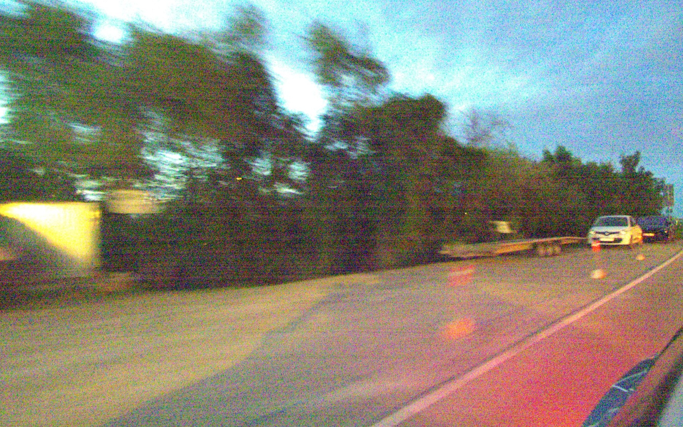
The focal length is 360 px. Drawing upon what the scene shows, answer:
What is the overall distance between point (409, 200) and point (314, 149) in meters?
3.79

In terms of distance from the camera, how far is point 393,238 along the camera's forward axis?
13.1m

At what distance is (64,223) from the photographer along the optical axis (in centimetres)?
1019

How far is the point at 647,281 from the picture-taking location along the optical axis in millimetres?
8161

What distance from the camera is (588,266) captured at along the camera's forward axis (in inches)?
421

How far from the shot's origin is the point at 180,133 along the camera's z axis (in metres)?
7.21

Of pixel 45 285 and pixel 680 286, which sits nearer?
pixel 680 286

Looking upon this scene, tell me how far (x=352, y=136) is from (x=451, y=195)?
560 centimetres

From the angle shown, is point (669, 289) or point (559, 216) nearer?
point (669, 289)

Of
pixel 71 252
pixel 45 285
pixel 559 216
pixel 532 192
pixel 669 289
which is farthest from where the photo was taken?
pixel 559 216

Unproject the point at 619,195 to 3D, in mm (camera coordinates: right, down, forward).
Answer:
(19168, -1238, 25157)

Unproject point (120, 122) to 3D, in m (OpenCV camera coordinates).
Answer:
(-4.24, -1.68, 6.79)

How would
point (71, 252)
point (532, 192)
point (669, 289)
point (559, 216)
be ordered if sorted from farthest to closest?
point (559, 216) > point (532, 192) > point (71, 252) > point (669, 289)

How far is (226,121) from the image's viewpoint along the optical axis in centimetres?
801

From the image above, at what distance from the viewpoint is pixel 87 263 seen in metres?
10.4

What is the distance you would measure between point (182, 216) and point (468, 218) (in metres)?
10.9

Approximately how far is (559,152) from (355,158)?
1982 cm

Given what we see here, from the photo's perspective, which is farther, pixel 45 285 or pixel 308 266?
pixel 308 266

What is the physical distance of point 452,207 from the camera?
596 inches

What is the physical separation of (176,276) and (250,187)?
17.5 feet

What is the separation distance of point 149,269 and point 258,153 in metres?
5.43

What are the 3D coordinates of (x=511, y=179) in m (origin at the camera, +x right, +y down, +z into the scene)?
(6.99, -1.36, 14.91)

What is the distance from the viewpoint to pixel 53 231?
10.1 metres
